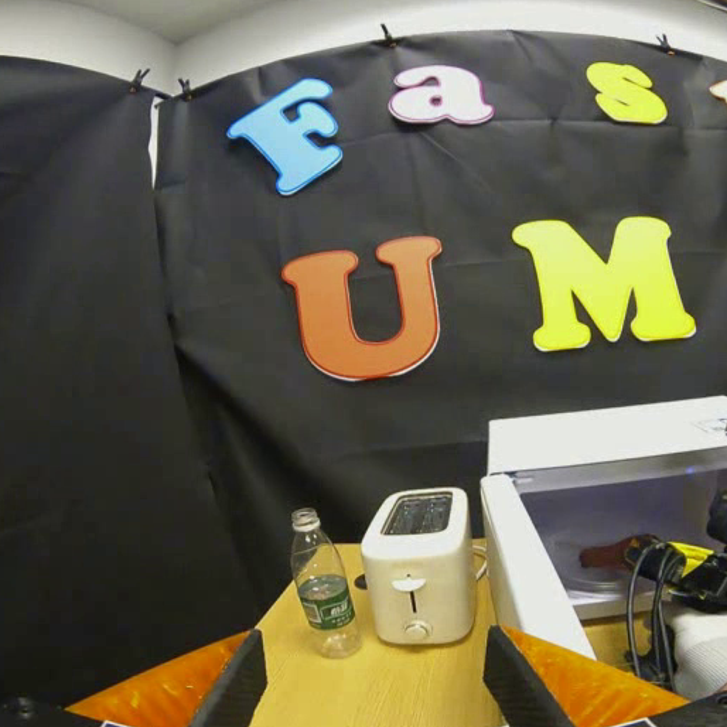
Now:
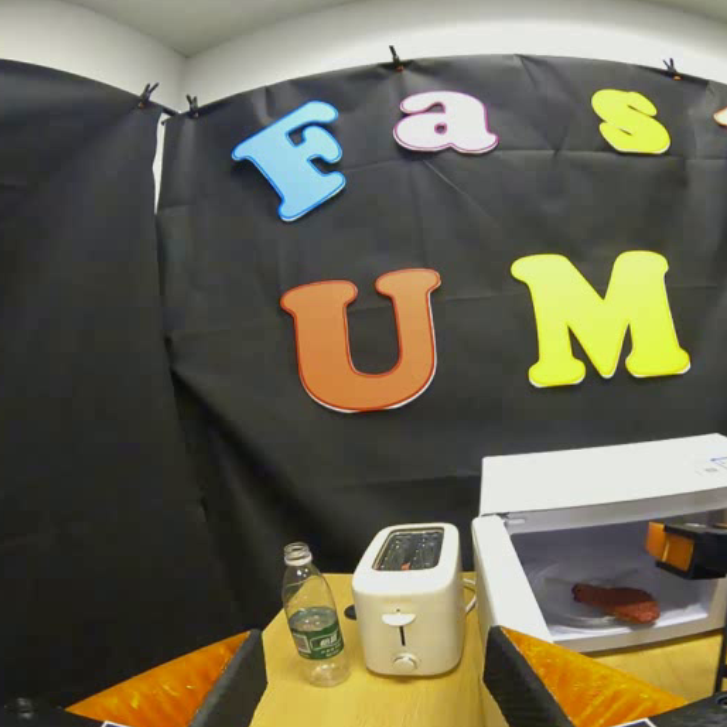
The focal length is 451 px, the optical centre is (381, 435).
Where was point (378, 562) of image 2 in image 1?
[387, 527]
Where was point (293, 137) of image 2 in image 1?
[288, 114]
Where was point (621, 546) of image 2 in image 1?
[631, 508]
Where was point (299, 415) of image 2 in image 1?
[303, 384]
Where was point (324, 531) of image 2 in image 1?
[332, 499]
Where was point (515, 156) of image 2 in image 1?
[512, 126]
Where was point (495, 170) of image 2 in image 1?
[493, 140]
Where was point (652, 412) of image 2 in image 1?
[659, 375]
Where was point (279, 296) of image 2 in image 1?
[280, 268]
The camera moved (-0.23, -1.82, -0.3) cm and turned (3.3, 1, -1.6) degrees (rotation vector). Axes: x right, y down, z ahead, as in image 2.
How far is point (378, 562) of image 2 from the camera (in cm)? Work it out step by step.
Match in image 1: (387, 527)
Lens distortion: too large to triangulate
Depth ≈ 52.7 cm
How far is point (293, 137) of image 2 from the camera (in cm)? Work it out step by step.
Match in image 1: (288, 114)
Lens distortion: too large to triangulate
Depth ≈ 78.6 cm
